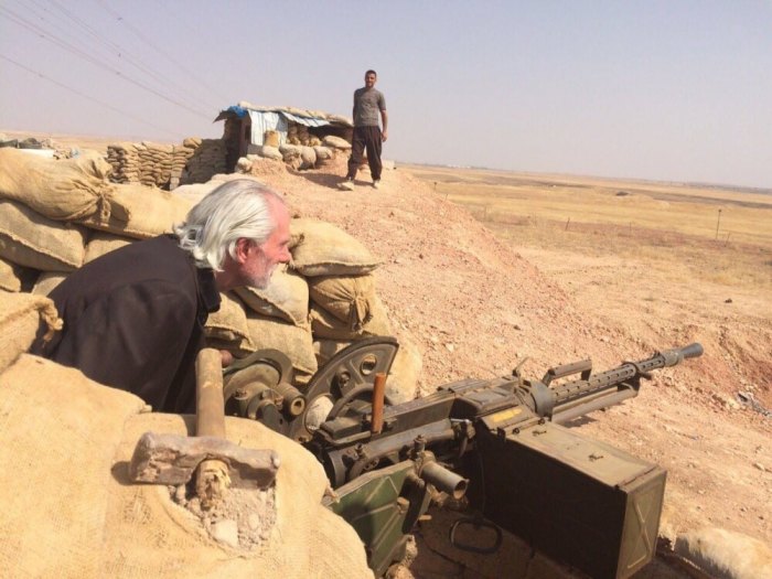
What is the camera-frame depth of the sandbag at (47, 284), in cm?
385.7
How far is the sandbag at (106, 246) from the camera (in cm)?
399.4
